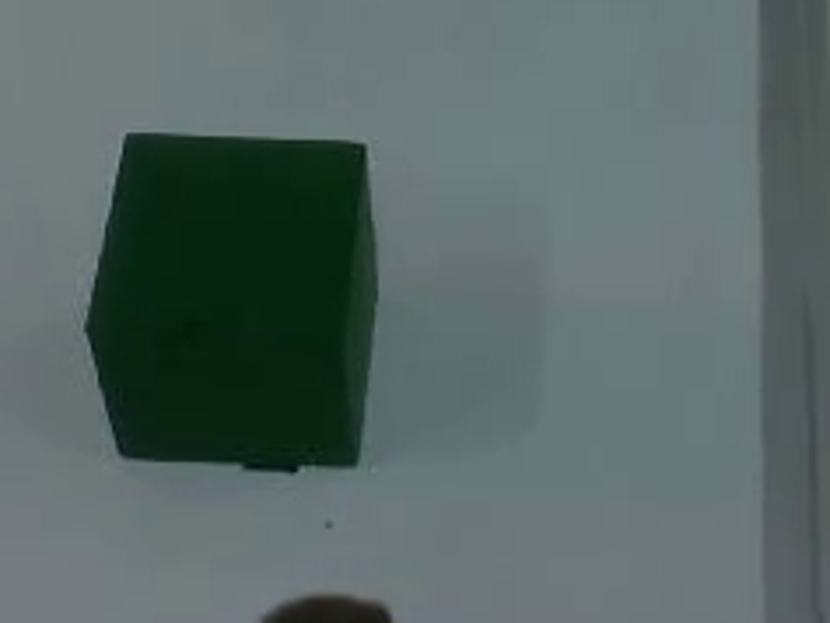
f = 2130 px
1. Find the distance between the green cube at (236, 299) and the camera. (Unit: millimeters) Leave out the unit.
404
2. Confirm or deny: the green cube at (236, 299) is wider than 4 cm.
yes
